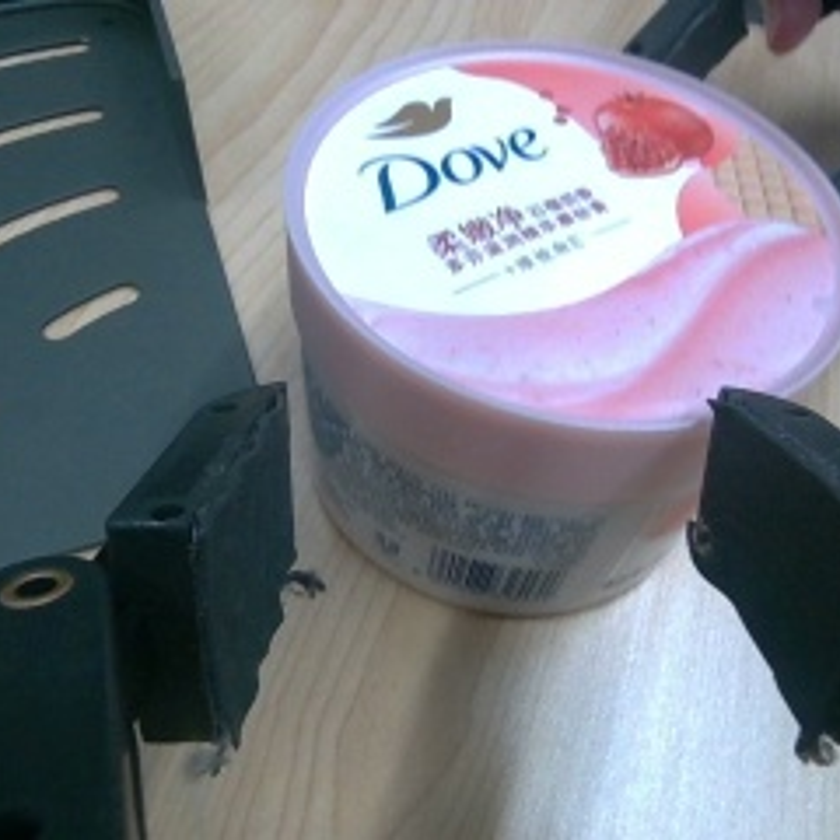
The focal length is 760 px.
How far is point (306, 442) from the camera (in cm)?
17.7
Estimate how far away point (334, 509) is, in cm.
16.0
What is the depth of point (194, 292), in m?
0.199
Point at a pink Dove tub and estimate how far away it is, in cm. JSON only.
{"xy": [572, 236], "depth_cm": 11.9}
